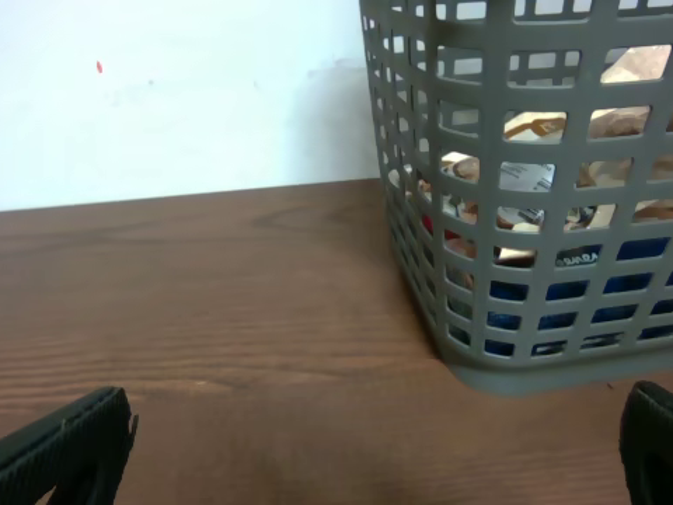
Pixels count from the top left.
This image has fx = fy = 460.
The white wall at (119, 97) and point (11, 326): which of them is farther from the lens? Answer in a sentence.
The white wall at (119, 97) lies farther out.

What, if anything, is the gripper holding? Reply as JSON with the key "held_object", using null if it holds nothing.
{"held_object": null}

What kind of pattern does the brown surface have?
It has a wood-grain pattern.

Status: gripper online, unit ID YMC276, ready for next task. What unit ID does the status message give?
The unit ID is YMC276.

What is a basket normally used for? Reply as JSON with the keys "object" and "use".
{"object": "basket", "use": "holding and storing items"}

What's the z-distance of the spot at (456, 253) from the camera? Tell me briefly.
Estimated at 24.0 cm.

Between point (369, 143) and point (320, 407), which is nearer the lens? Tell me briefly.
Point (320, 407), it seems.

